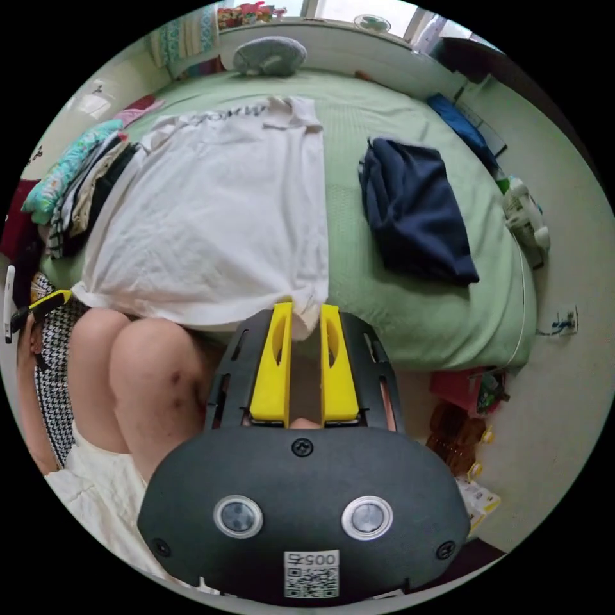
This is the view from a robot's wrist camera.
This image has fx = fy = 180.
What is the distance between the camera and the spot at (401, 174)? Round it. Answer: 21 centimeters
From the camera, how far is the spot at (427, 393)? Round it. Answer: 74 centimeters
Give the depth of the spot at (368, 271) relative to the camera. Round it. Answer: 24 centimeters
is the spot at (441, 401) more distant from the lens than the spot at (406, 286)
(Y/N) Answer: Y
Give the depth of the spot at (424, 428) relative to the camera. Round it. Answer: 73 centimeters
